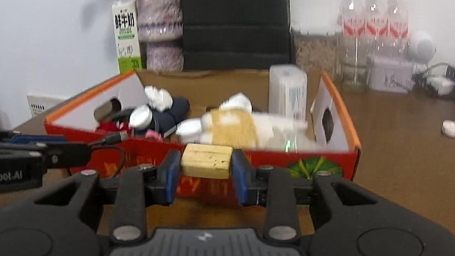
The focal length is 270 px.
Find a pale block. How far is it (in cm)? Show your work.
Pixel: (207, 160)
Endpoints: (204, 178), (206, 151)
Apparent size = √((206 - 204)² + (178 - 151)²) = 27 px
Real size ≈ 1.4 cm
Depth = focal length × real size / apparent size = 270 × 1.4 / 27 = 14.0 cm
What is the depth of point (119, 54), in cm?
74.7
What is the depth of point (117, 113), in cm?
36.6
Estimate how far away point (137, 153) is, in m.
0.239
